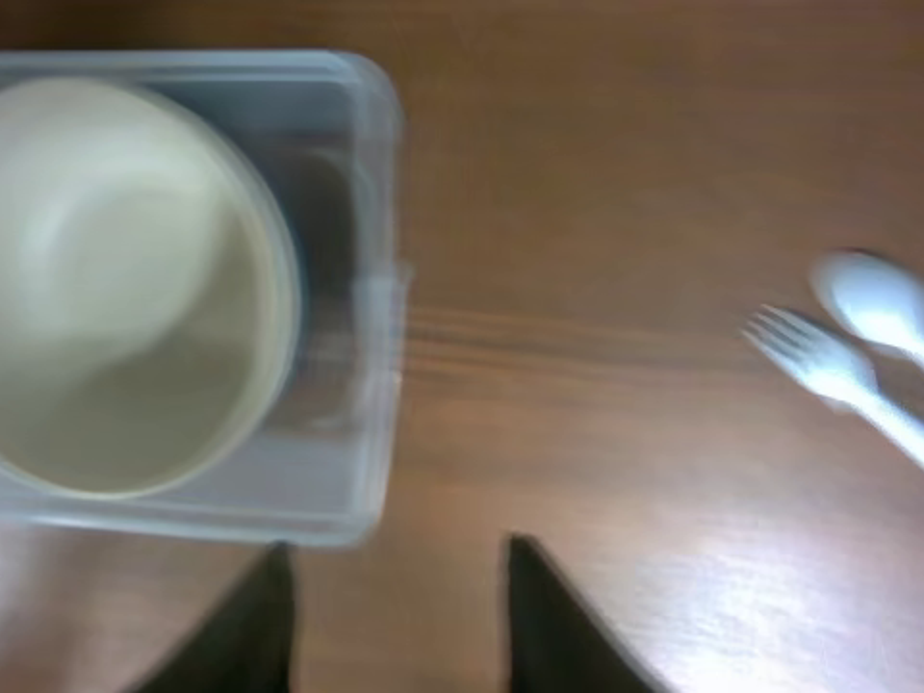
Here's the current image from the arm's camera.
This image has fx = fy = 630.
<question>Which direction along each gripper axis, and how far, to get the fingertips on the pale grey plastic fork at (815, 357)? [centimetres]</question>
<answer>The gripper should go 21 centimetres right, 6 centimetres down and 20 centimetres forward.</answer>
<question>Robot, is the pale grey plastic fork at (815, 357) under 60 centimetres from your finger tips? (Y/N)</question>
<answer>Y.</answer>
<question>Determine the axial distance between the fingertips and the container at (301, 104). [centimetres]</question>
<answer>That'd be 27 centimetres.</answer>
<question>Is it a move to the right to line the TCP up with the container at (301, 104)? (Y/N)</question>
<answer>N.</answer>
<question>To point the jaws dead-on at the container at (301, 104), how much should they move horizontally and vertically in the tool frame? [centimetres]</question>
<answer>The in-plane displacement from the gripper axis to the container at (301, 104) amounts to 4 centimetres left and 5 centimetres up.</answer>
